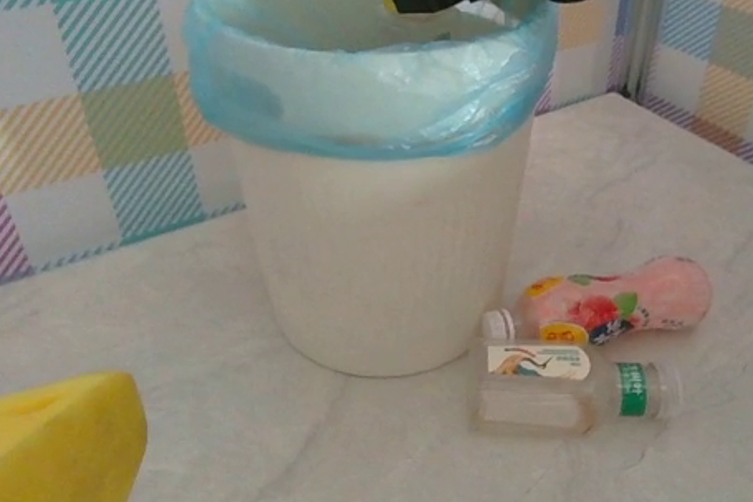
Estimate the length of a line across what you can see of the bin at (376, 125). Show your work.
Actual size ≈ 23.0 cm
Edge pixels: (212, 125), (519, 193)
Size in the image = √((519 - 212)² + (193 - 125)²) = 314 px
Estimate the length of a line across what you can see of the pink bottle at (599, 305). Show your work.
Actual size ≈ 20.8 cm
Edge pixels: (481, 327), (711, 286)
Size in the image = √((711 - 481)² + (327 - 286)²) = 234 px
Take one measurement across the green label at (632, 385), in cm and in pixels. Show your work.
Actual size ≈ 3.7 cm
Edge pixels: (632, 363), (634, 414)
Size in the image = √((634 - 632)² + (414 - 363)²) = 51 px
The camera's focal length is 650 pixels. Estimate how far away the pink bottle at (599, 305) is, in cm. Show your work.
Depth = focal length × actual size / size in the image = 650 × 20.8 / 234 = 57.8 cm
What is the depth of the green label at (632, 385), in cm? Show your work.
Depth = focal length × actual size / size in the image = 650 × 3.7 / 51 = 47.2 cm
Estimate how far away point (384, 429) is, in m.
0.50
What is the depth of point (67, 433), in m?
0.08
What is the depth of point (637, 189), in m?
0.80
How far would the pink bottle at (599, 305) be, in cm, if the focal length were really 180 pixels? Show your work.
Depth = focal length × actual size / size in the image = 180 × 20.8 / 234 = 16.0 cm
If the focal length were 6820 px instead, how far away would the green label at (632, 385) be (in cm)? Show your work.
Depth = focal length × actual size / size in the image = 6820 × 3.7 / 51 = 494.8 cm
